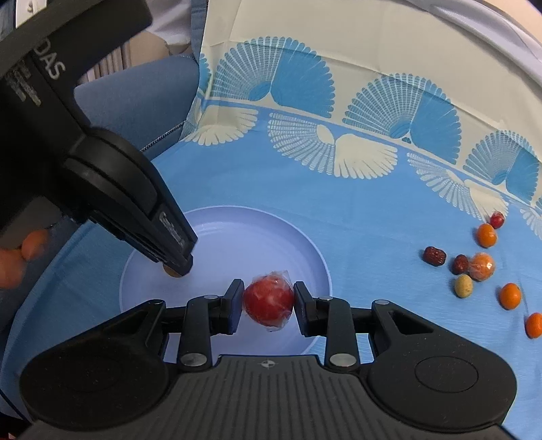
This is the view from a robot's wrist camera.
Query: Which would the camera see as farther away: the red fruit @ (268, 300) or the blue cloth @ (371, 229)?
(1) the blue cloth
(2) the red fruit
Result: (1)
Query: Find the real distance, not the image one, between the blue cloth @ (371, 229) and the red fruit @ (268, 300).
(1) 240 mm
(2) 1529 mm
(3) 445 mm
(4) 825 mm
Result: (1)
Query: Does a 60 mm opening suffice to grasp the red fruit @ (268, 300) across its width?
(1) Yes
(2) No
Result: (1)
